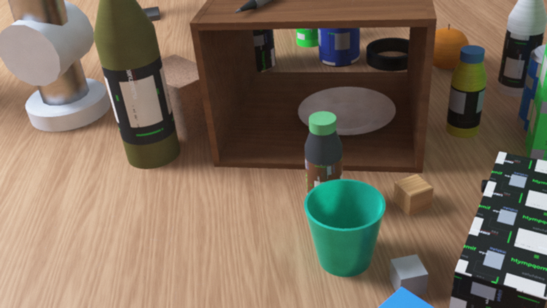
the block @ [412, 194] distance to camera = 24.1 inches.
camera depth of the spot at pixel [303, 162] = 28.3 inches.
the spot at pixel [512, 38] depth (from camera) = 31.2 inches.
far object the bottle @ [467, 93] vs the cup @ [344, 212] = The bottle.
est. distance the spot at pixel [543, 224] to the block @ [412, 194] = 5.6 inches.
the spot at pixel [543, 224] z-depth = 19.9 inches.
